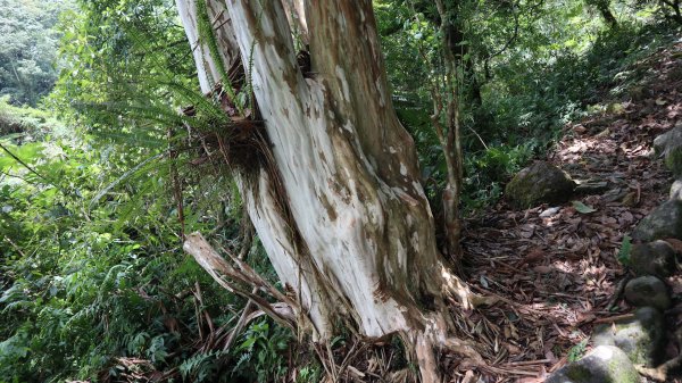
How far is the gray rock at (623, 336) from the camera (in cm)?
202.7
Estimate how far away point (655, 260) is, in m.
2.277
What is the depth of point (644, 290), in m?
2.154
